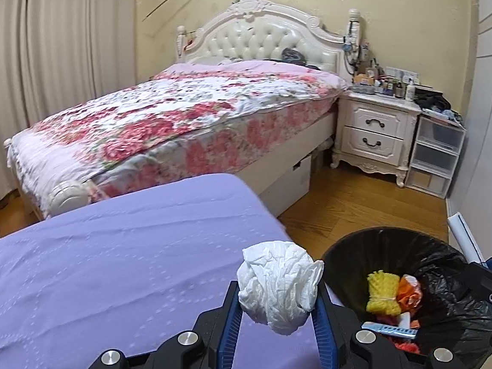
Measured across, the crumpled white tissue seen at (279,286) comes to 0.035 m.
The depth of the black-lined bin seen at (434,278) is 0.367 m.
For the crumpled white tissue seen at (279,286) versus the purple-covered worktop seen at (58,278), closer to the camera is the crumpled white tissue.
